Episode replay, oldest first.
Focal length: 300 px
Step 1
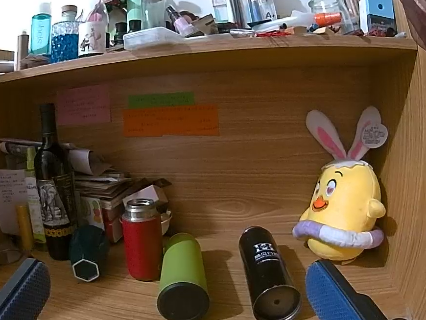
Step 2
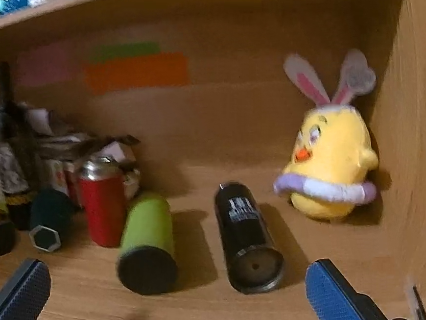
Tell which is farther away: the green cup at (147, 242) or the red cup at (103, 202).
the red cup
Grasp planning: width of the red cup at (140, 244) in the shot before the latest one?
~2.3 in
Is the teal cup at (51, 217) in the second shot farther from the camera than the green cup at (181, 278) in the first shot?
yes
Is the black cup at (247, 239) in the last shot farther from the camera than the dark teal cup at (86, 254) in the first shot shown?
no
